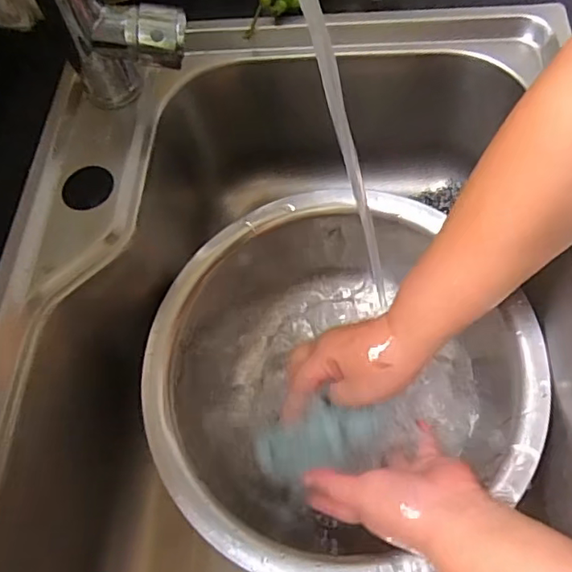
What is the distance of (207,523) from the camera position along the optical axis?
40.0 centimetres

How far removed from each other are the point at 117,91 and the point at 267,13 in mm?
145

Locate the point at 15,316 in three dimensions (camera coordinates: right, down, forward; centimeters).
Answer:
(-18.6, 2.0, 39.4)

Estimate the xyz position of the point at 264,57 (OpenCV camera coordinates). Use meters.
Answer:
(-0.019, -0.205, 0.484)

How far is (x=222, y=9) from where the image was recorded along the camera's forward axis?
0.52 meters

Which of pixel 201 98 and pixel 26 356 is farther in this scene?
pixel 201 98

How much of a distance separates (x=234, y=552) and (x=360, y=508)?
0.302 ft

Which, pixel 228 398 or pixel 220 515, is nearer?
pixel 220 515

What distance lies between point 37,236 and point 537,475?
1.306 feet

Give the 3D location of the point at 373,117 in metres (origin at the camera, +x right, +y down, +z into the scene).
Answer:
(0.086, -0.166, 0.530)

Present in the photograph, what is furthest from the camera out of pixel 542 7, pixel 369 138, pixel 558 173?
pixel 369 138

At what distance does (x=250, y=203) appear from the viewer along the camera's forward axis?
59.2 cm

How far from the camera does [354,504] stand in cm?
37.9

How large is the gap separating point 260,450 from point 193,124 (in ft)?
1.00

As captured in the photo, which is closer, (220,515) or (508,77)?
(220,515)

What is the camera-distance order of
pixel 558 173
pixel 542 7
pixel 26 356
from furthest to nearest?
1. pixel 542 7
2. pixel 26 356
3. pixel 558 173

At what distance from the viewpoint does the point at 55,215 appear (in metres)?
0.42

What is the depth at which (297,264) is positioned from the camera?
21.15 inches

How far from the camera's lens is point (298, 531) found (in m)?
0.45

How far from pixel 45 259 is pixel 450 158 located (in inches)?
15.14

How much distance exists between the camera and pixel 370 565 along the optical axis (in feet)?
1.26

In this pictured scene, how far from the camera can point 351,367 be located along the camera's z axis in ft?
1.35

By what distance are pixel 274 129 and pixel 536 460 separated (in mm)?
369
